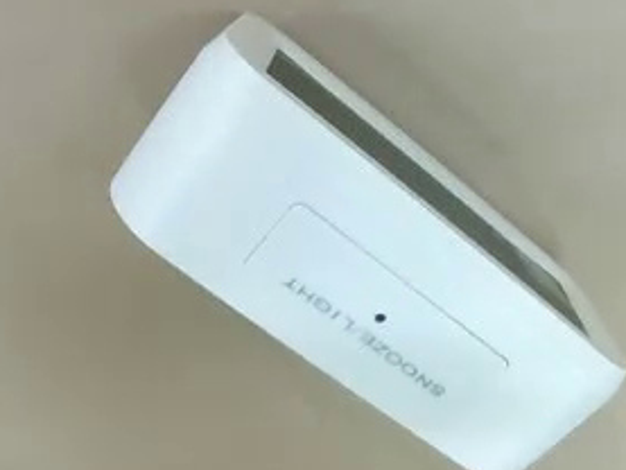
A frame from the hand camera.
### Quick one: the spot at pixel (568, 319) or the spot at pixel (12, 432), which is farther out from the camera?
The spot at pixel (12, 432)

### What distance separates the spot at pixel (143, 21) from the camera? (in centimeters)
Approximately 25cm

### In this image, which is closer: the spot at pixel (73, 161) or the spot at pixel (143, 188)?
The spot at pixel (143, 188)

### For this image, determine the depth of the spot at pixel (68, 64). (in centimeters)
Approximately 25cm

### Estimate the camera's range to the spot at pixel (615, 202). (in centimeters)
Approximately 26cm

